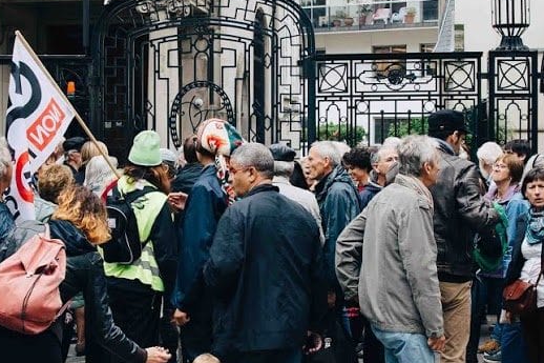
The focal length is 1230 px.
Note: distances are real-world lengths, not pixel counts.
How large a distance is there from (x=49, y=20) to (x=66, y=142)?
338 inches

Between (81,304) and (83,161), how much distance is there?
2157mm

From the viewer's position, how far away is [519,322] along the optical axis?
9.22 metres

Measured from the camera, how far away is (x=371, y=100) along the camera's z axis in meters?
13.5

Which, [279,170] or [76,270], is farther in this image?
[279,170]

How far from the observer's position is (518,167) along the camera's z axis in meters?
10.1

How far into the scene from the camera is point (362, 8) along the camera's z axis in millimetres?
59532

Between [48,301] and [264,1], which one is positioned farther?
[264,1]

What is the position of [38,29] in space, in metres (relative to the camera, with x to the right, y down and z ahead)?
(-3.80, -2.46, 20.14)

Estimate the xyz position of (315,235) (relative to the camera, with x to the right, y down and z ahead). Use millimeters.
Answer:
(236, 290, 6624)

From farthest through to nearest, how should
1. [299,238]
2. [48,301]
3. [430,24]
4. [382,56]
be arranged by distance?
[430,24] > [382,56] > [299,238] > [48,301]

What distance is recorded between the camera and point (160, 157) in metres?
8.04

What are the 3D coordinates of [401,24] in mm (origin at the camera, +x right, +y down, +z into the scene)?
(6153, -7409, 58216)

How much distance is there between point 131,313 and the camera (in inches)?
311

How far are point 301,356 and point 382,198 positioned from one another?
3.72 ft

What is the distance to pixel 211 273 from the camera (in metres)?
6.47

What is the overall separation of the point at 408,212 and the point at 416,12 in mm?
52992

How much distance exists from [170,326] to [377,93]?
5.93 m

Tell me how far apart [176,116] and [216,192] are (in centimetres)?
650

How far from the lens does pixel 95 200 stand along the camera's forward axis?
6353 mm

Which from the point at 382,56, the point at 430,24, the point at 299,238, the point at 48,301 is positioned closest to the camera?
the point at 48,301

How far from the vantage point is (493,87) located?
44.1 feet

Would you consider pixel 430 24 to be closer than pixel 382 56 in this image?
No
